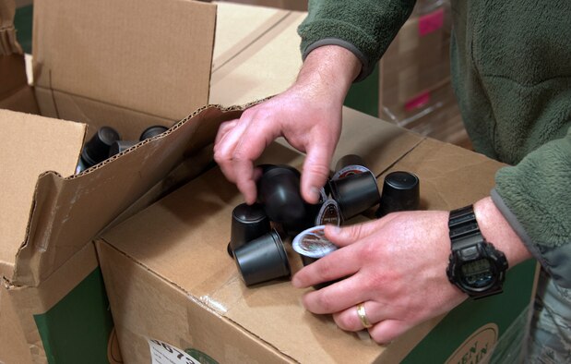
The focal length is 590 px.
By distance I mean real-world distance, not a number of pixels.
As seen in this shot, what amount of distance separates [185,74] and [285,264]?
1.19ft

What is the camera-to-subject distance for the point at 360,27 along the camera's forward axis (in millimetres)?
804

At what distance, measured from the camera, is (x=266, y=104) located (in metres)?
0.74

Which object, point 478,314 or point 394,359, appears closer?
point 394,359

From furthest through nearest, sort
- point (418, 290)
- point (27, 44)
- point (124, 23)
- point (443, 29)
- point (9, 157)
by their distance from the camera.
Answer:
point (443, 29) > point (27, 44) > point (124, 23) > point (9, 157) > point (418, 290)

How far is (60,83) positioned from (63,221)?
1.40 feet

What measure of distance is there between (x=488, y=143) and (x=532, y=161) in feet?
1.24

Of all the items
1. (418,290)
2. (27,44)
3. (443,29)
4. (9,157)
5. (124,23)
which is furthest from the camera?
(443,29)

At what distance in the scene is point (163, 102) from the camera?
889mm

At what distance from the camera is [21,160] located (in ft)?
2.27

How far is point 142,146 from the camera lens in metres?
0.63

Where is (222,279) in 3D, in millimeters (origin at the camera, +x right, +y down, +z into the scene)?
(-69, 107, 655)

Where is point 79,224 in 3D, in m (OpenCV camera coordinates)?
(-0.23, 0.05, 0.65)

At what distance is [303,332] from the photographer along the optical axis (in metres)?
0.59

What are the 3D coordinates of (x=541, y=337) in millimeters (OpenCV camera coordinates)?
(381, 231, 881)

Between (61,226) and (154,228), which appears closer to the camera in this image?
(61,226)

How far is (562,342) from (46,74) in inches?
35.2

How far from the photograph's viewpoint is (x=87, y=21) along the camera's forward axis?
900 millimetres

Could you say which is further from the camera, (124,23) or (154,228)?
(124,23)

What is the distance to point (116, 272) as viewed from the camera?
71 centimetres

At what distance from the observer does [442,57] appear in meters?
1.87

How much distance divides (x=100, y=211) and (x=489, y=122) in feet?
1.85

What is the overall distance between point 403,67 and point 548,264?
1.29 metres
